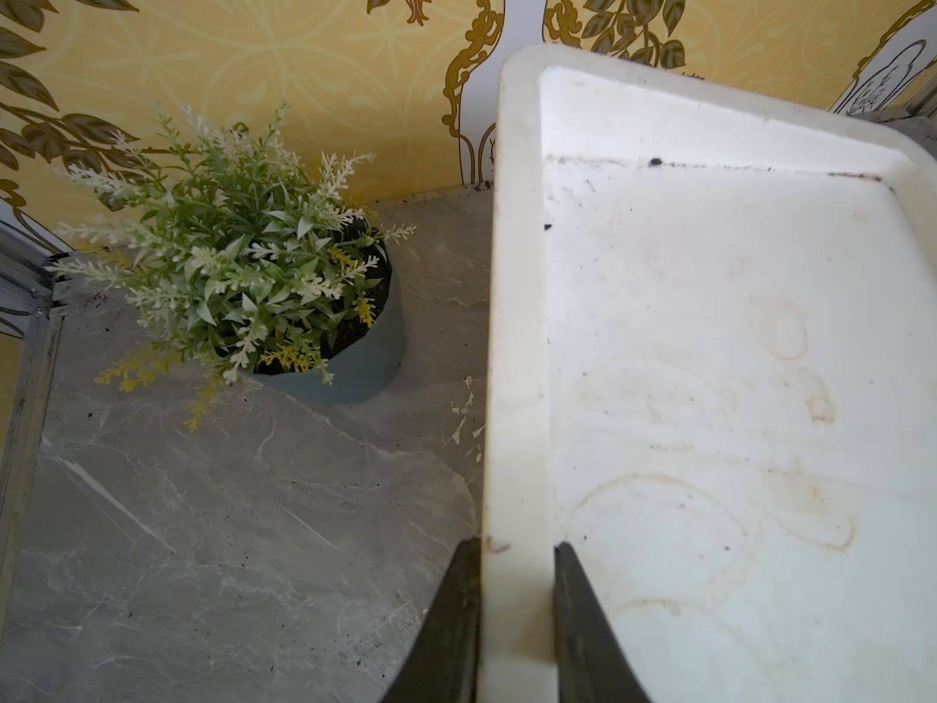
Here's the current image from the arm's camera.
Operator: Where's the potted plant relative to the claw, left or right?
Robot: left
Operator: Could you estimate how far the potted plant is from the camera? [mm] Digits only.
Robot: 210
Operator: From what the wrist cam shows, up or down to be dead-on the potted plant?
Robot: up
